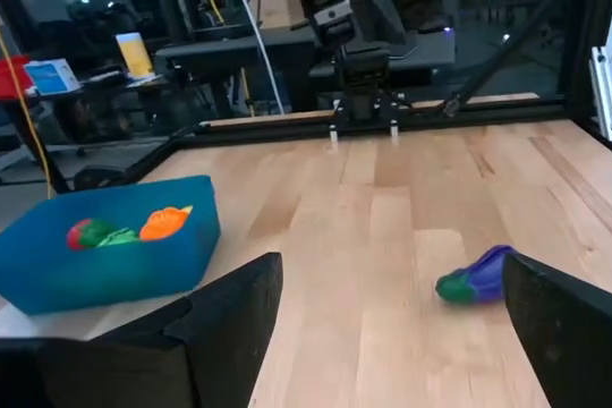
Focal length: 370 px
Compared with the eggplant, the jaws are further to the left in the image.
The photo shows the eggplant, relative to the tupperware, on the right.
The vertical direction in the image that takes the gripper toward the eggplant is down.
